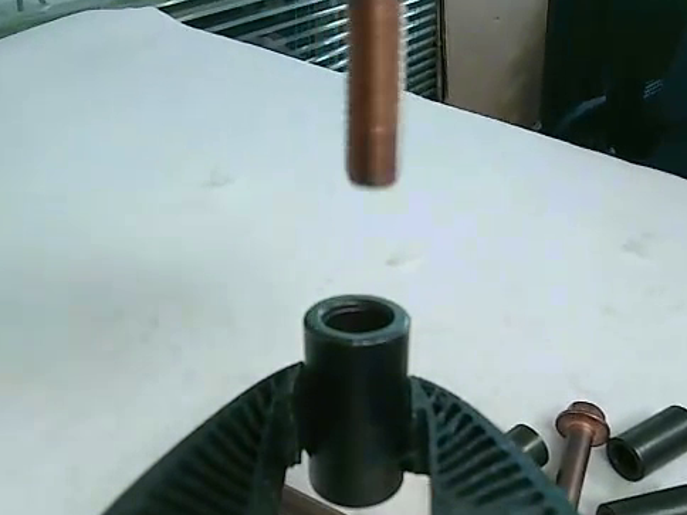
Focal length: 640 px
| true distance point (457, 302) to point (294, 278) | 9.1 centimeters |
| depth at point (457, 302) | 32.7 centimeters |
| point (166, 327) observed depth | 32.5 centimeters |
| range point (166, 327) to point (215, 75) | 36.4 centimeters |
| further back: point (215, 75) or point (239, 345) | point (215, 75) |
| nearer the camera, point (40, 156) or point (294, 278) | point (294, 278) |
